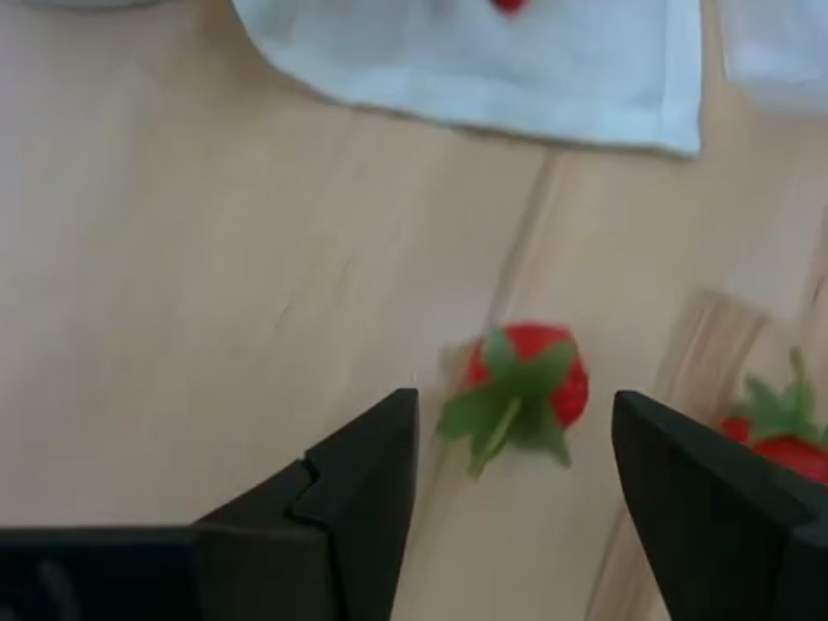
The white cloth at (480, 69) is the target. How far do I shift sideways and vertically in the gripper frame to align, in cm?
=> left: 0.6cm, up: 6.8cm
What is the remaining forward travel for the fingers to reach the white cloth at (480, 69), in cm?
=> ~9.3cm
